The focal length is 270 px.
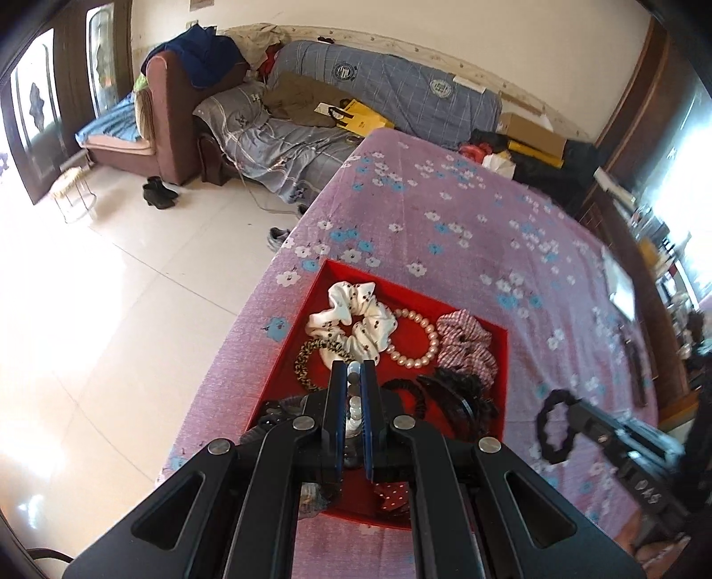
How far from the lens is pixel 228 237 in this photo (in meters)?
1.292

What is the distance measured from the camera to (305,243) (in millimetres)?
340

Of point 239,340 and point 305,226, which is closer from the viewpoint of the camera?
point 239,340

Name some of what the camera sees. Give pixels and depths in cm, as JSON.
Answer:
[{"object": "red tray", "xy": [502, 383], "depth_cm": 26.1}, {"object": "black scrunchie", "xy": [553, 426], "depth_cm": 26.9}]

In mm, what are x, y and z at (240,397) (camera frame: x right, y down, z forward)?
(-104, 91, 225)

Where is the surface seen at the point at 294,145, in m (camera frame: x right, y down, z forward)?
(-0.283, -0.722, 1.140)

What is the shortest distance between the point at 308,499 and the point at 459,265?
1.162 ft

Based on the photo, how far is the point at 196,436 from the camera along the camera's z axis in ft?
0.643

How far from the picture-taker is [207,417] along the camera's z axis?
0.209 m

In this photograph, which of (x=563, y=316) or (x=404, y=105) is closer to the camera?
(x=563, y=316)

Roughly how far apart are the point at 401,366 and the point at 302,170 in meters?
1.177

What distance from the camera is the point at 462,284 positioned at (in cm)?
36.6

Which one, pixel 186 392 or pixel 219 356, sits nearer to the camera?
pixel 219 356

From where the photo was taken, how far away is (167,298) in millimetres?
1053

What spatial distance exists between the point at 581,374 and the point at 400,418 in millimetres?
446

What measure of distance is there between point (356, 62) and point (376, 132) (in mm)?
1172

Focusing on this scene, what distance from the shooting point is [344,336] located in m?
0.264

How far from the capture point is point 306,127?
4.019 feet
